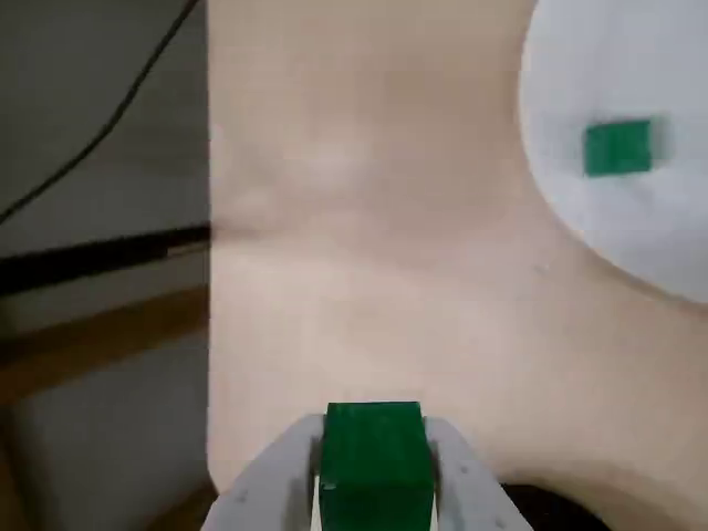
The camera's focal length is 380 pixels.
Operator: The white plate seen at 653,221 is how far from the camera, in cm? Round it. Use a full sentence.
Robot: The range from the camera to the white plate seen at 653,221 is 15 centimetres.
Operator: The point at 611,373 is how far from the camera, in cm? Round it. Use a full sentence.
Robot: The range from the camera to the point at 611,373 is 18 centimetres.
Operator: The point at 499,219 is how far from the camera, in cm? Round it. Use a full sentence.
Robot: The range from the camera to the point at 499,219 is 18 centimetres.
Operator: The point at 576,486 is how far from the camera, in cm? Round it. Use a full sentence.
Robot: The range from the camera to the point at 576,486 is 20 centimetres.
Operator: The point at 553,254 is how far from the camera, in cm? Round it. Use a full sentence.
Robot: The range from the camera to the point at 553,254 is 18 centimetres.
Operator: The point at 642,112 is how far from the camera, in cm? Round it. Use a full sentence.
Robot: The range from the camera to the point at 642,112 is 15 centimetres.
